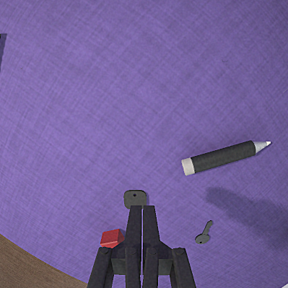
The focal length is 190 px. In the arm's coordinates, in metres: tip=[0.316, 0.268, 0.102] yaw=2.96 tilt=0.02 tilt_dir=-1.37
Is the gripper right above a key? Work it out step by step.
Key: at (134, 198)
Where the gripper would land: (143, 165)
Error right in the picture: about -0.010 m
Error up in the picture: about -0.043 m
Picture right, in the arm's axes = (cos(yaw), sin(yaw)) = (cos(2.96), sin(2.96)) = (-0.984, 0.181)
Picture up, in the arm's axes = (-sin(yaw), cos(yaw)) = (-0.181, -0.984)
Move = error right * picture right + error up * picture up = -0.010 * (-0.984, 0.181) + (-0.043) * (-0.181, -0.984) = (0.018, 0.041) m
Target = tip + move = (0.316, 0.268) + (0.018, 0.041) = (0.334, 0.309) m
Distance to move = sqrt(0.018^2 + 0.041^2) = 0.045 m
Lined up (within 0.02 m)? 0.045 >= 0.02, so no
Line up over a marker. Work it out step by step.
Marker: at (221, 157)
Where the gripper would land: (143, 165)
Error right in the picture: about 0.082 m
Error up in the picture: about 0.020 m
Picture right, in the arm's axes = (cos(yaw), sin(yaw)) = (cos(2.96), sin(2.96)) = (-0.984, 0.181)
Picture up, in the arm's axes = (-sin(yaw), cos(yaw)) = (-0.181, -0.984)
Move = error right * picture right + error up * picture up = 0.082 * (-0.984, 0.181) + 0.020 * (-0.181, -0.984) = (-0.084, -0.005) m
Target = tip + move = (0.316, 0.268) + (-0.084, -0.005) = (0.232, 0.263) m
Distance to move = sqrt((-0.084)^2 + (-0.005)^2) = 0.084 m
Lined up already (within 0.02 m)? 0.084 >= 0.02, so no
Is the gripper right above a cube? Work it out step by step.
Cube: at (111, 238)
Where the gripper would land: (143, 165)
Error right in the picture: about -0.042 m
Error up in the picture: about -0.099 m
Picture right, in the arm's axes = (cos(yaw), sin(yaw)) = (cos(2.96), sin(2.96)) = (-0.984, 0.181)
Picture up, in the arm's axes = (-sin(yaw), cos(yaw)) = (-0.181, -0.984)
Move = error right * picture right + error up * picture up = -0.042 * (-0.984, 0.181) + (-0.099) * (-0.181, -0.984) = (0.059, 0.090) m
Target = tip + move = (0.316, 0.268) + (0.059, 0.090) = (0.375, 0.358) m
Distance to move = sqrt(0.059^2 + 0.090^2) = 0.108 m
Lined up (within 0.02 m)? 0.108 >= 0.02, so no
